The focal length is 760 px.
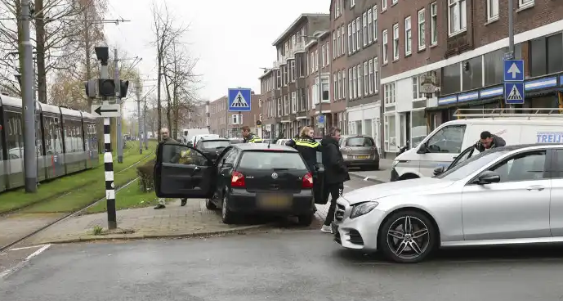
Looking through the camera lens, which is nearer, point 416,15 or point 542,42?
point 542,42

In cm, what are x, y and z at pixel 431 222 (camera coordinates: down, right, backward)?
(88, 181, -911)

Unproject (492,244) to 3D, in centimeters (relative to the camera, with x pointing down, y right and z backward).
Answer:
(115, 257, -911)

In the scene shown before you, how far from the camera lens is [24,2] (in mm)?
21252

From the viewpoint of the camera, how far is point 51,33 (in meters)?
33.5

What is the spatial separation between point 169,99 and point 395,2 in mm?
13196

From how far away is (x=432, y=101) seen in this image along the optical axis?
34075mm

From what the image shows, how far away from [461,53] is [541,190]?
75.2 ft

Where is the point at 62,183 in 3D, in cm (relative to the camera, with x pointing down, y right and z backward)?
(112, -725, -2620)

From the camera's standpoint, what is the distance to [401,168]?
1711cm

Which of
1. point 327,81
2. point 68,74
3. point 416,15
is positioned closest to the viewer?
point 416,15

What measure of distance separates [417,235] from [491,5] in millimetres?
21406

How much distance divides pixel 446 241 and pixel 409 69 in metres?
29.7

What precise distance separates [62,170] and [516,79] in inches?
707

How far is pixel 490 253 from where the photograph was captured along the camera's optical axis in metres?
9.74

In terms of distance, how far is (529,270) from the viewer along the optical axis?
8439 millimetres

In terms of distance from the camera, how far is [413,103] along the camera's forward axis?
37191mm

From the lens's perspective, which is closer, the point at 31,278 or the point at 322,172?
the point at 31,278

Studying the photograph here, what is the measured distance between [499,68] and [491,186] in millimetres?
19356

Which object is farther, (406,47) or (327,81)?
(327,81)

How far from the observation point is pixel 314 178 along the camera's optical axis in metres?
15.2

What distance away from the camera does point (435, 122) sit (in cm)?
3452

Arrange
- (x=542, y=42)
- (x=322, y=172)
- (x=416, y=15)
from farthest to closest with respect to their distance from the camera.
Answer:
(x=416, y=15) > (x=542, y=42) > (x=322, y=172)
